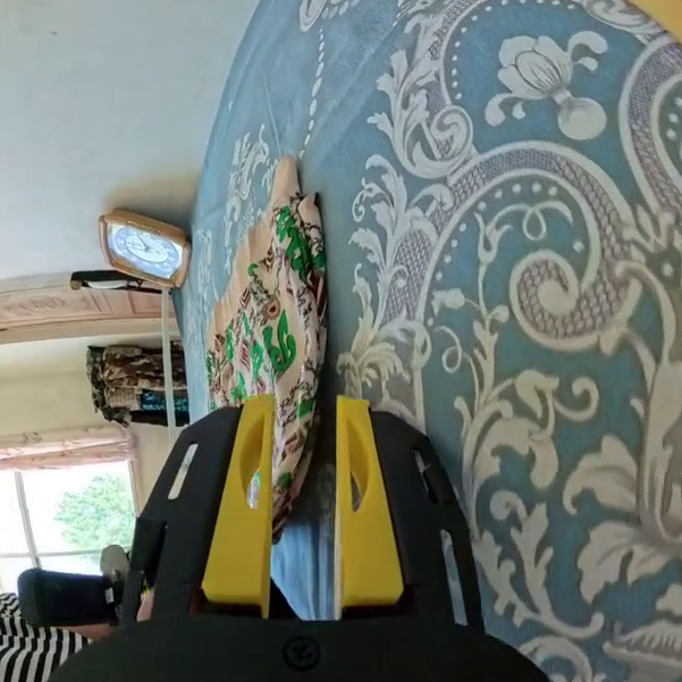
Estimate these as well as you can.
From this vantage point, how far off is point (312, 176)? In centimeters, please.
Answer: 28.9 cm.
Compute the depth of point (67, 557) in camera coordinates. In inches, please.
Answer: Around 91.6 in.
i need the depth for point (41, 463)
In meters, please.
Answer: 2.345 m or so.
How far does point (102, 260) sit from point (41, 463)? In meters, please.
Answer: ~2.918 m
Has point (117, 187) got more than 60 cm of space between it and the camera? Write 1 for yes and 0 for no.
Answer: 1
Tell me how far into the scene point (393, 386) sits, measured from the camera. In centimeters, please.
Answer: I'd say 19.1 cm.
